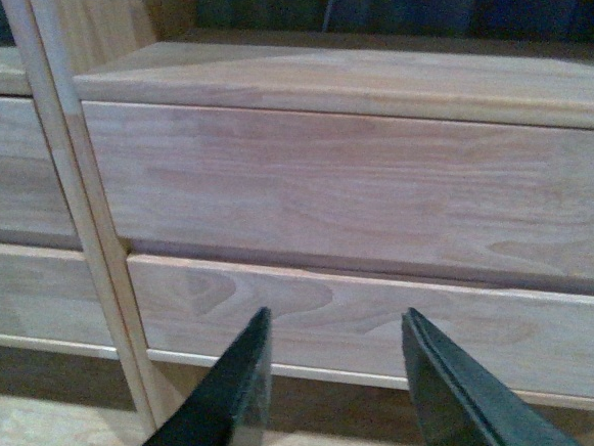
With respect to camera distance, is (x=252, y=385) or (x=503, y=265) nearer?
(x=252, y=385)

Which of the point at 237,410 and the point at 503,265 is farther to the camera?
the point at 503,265

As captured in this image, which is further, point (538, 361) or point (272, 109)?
point (538, 361)

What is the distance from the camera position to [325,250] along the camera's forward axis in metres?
0.386

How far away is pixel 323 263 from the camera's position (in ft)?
1.327

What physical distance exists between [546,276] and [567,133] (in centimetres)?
14.6

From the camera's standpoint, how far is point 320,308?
1.400ft

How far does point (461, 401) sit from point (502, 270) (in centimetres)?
34.8

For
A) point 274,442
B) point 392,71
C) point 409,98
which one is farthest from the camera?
point 274,442

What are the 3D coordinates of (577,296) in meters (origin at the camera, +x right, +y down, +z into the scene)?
(0.273, 0.071, 0.389)

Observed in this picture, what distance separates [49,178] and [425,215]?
34.6 centimetres

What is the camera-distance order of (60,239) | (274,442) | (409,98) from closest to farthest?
(409,98) < (60,239) < (274,442)

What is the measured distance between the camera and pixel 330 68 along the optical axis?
36.3 cm

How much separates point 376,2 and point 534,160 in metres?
0.407

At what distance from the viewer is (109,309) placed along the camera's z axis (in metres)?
0.458

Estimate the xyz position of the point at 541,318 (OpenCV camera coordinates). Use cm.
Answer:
(24.4, 9.6, 40.0)

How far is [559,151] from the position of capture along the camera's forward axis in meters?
0.309

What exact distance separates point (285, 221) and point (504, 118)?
0.639ft

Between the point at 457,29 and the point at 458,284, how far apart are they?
41.6cm

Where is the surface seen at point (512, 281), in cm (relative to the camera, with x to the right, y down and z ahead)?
(20.8, 5.7, 38.8)

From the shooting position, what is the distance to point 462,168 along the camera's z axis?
0.325 m

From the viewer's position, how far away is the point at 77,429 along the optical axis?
2.724 ft

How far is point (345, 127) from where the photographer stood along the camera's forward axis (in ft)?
1.039
